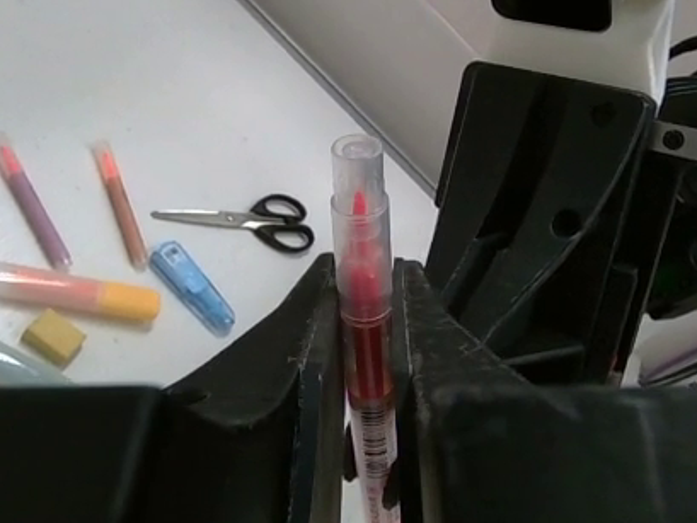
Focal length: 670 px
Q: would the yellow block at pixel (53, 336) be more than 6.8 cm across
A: No.
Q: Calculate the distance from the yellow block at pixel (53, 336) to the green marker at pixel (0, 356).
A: 3 cm or so.
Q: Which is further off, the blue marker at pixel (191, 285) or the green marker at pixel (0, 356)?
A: The blue marker.
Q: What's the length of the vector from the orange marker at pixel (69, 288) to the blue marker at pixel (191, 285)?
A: My estimate is 9 cm.
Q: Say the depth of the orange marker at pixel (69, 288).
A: About 45 cm.
